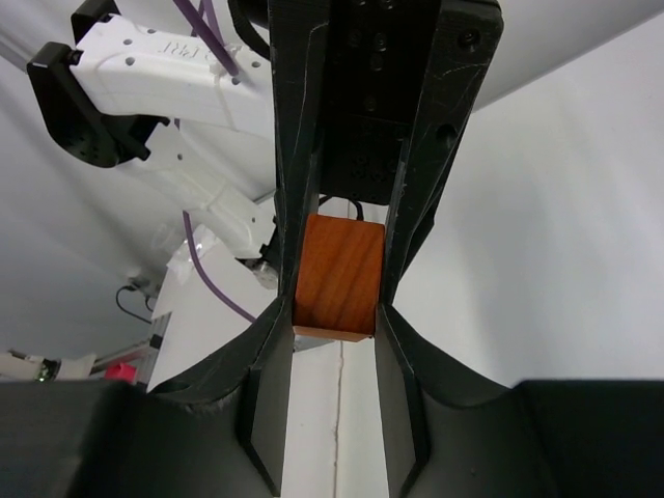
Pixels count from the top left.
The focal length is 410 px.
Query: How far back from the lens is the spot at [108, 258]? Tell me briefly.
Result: Measured from the camera, the spot at [108, 258] is 118.0 centimeters away.
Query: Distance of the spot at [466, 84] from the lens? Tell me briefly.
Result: Along the camera's viewing axis, the spot at [466, 84] is 14.7 centimeters out.
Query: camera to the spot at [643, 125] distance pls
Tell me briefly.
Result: Along the camera's viewing axis, the spot at [643, 125] is 46.5 centimeters out.
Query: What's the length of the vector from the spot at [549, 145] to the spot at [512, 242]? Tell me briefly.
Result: The spot at [549, 145] and the spot at [512, 242] sit about 15.0 centimeters from each other.
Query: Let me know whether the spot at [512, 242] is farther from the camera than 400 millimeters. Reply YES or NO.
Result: YES
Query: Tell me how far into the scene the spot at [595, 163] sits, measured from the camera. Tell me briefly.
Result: Relative to the camera, the spot at [595, 163] sits at a depth of 47.9 centimeters.
